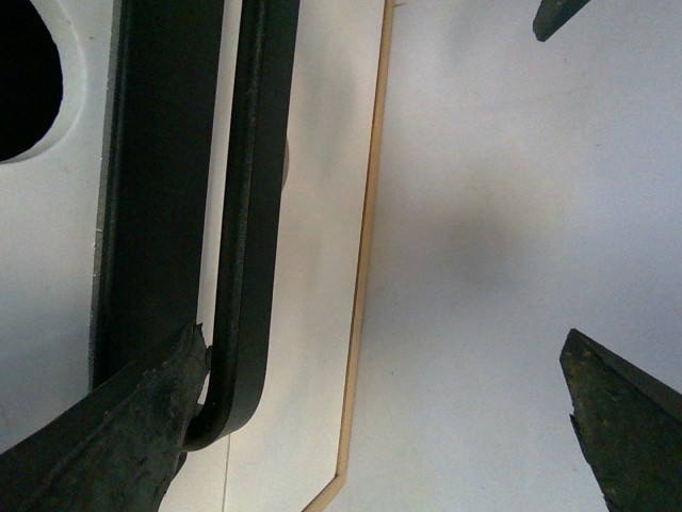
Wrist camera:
Q1. How big a vertical shift, in the gripper's frame, aims the gripper at the black bar handle located at column 250, row 213 in centimeters?
A1. You need 3.1 cm up.

Q2. Would lining up on the black bar handle located at column 250, row 213 mean heading right? True or false?
A2. false

